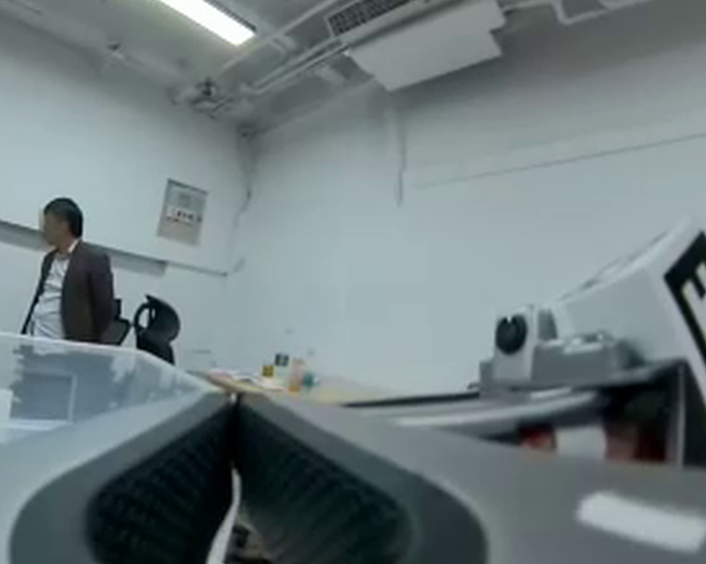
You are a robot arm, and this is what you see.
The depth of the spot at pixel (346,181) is 297 centimeters.
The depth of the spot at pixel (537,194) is 222 centimeters.
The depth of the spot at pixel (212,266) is 348 centimeters.
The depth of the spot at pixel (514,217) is 228 centimeters.
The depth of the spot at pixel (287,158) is 338 centimeters.
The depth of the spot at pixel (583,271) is 205 centimeters.
